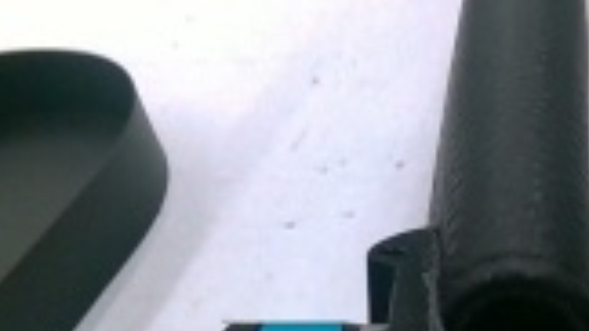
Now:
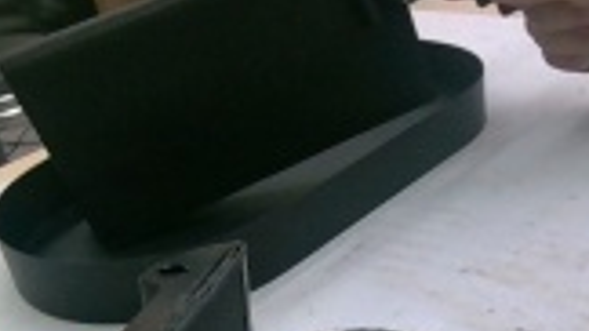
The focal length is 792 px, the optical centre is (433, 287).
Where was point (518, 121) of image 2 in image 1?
[221, 168]
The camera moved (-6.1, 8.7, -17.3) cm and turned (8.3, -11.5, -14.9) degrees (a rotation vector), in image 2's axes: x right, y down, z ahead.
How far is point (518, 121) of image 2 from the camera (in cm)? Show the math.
In image 1: (221, 168)
Lens distortion: small
Without the rotation = (221, 168) rotated by (-8.3, 11.5, 14.9) degrees = (406, 256)
Parallax in y = 256 − 121 = 135 px
Pixels from centre = 256 − 287 = -31 px
Depth = (focal length × move down − pixels from centre × move ahead) ÷ parallax = (792 × 8.7 − (-31) × (-17.3)) ÷ 135 = (6890.4 − 536.3) ÷ 135 = 6354.1 ÷ 135 = 47.1 cm
